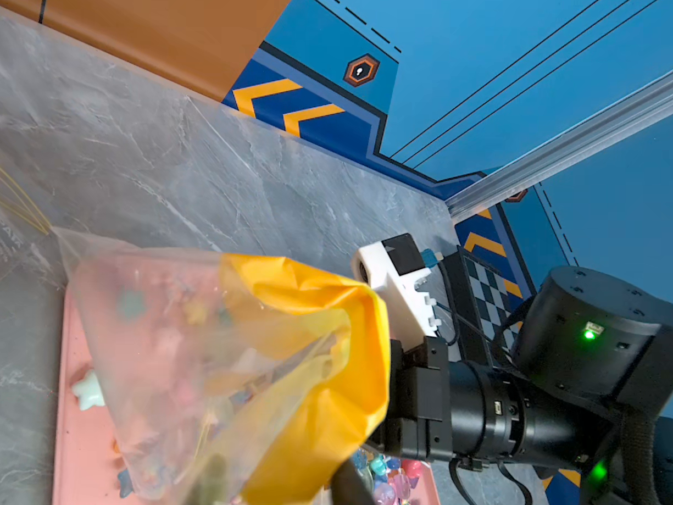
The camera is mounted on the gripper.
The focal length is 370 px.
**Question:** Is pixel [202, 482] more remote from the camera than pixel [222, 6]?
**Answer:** no

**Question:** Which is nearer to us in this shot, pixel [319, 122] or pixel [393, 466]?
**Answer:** pixel [393, 466]

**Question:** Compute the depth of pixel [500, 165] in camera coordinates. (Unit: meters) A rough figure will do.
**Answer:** 0.80

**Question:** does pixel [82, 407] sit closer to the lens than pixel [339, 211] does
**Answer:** yes

